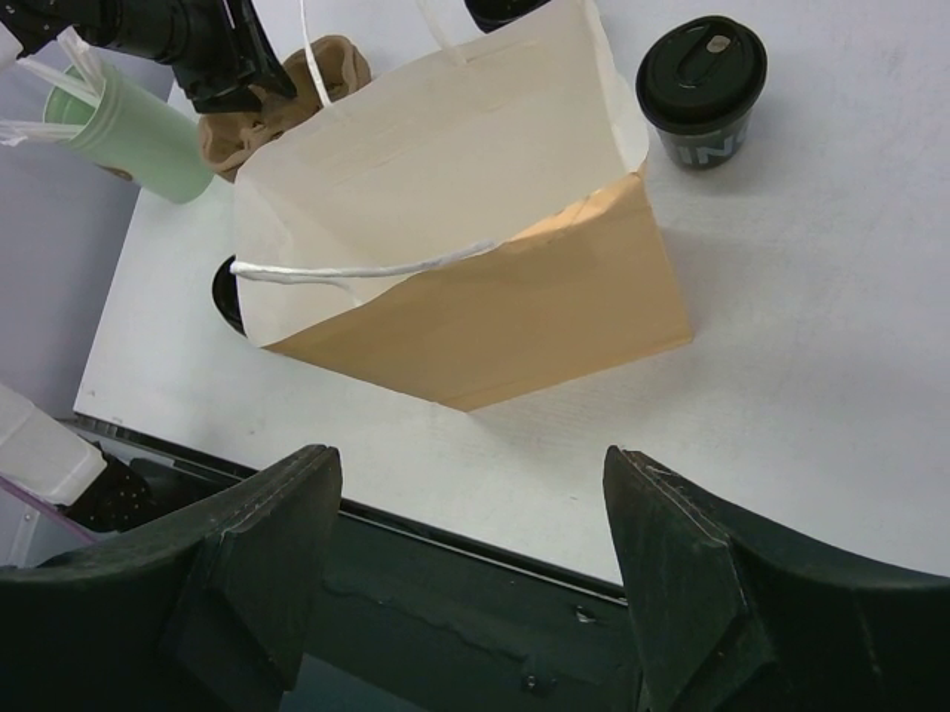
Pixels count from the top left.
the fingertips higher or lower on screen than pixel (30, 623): Higher.
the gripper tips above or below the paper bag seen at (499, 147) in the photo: Below.
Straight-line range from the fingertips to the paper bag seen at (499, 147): 253 mm.
